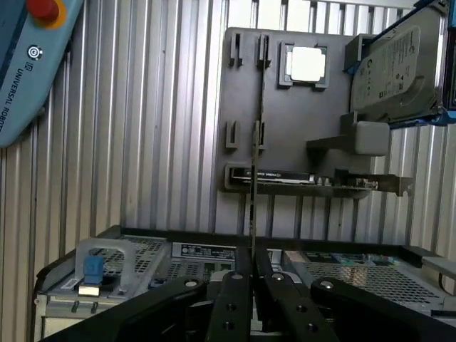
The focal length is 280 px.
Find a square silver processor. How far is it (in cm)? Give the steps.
Pixel: (306, 62)
Edge pixels: (286, 63), (325, 65)
Apparent size = √((325 - 286)² + (65 - 63)²) = 39 px
Actual size ≈ 5.0 cm
Distance = focal length × actual size / apparent size = 280 × 5.0 / 39 = 35.9 cm
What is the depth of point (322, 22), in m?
0.376
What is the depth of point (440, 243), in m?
0.399
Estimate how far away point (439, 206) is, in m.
0.397
